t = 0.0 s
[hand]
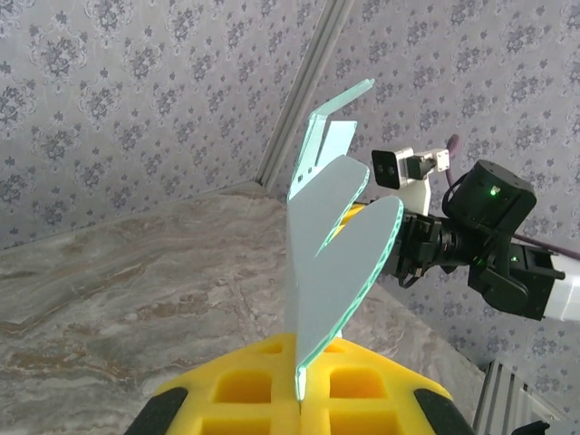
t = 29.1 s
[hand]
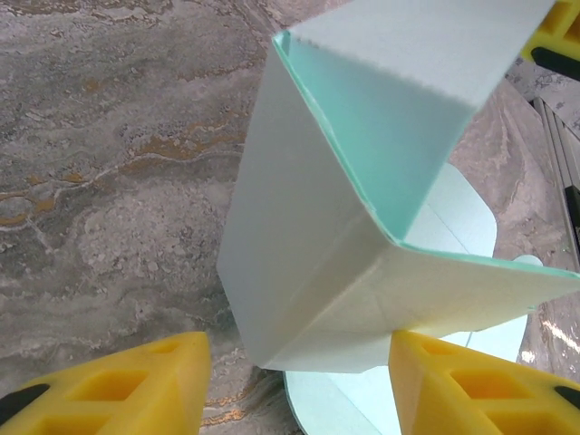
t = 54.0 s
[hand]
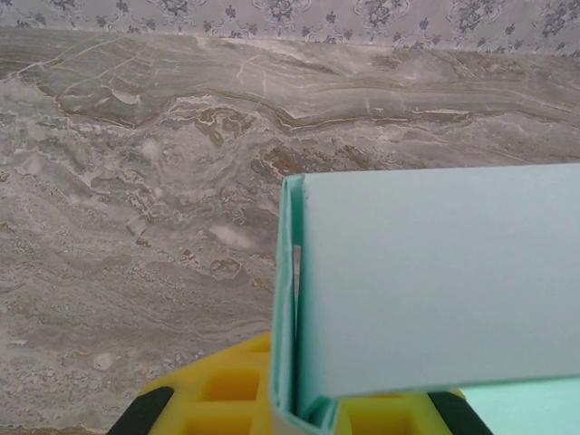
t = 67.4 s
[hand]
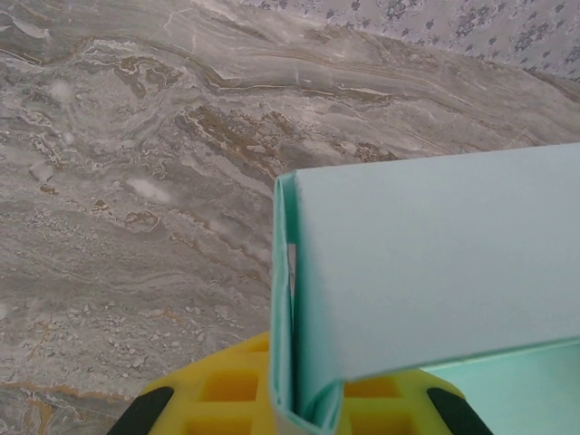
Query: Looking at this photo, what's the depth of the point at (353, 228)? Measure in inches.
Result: 3.2 inches
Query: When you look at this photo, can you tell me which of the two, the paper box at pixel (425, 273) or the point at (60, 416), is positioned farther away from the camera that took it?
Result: the point at (60, 416)
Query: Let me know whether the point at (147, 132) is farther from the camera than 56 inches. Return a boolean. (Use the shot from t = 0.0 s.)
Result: false
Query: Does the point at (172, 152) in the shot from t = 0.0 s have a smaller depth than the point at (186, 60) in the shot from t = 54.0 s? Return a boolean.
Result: false
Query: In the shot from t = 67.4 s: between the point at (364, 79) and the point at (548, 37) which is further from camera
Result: the point at (548, 37)
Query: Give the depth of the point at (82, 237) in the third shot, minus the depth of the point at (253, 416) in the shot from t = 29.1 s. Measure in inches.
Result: 4.6 inches
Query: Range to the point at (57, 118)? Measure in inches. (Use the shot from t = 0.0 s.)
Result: 19.3 inches
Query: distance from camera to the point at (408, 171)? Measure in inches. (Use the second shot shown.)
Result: 2.6 inches
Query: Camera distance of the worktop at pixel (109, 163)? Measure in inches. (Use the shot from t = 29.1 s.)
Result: 5.9 inches
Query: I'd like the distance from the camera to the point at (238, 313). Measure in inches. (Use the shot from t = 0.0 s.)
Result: 24.4 inches
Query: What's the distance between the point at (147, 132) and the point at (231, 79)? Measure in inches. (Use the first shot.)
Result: 7.8 inches
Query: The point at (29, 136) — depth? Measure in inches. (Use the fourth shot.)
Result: 9.9 inches
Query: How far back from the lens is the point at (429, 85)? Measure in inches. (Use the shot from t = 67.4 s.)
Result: 17.5 inches
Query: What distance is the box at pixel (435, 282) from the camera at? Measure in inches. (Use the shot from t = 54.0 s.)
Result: 2.0 inches
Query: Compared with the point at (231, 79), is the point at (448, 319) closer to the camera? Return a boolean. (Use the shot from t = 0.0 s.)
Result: false
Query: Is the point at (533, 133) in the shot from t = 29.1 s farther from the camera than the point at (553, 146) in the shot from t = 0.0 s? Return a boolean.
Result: false
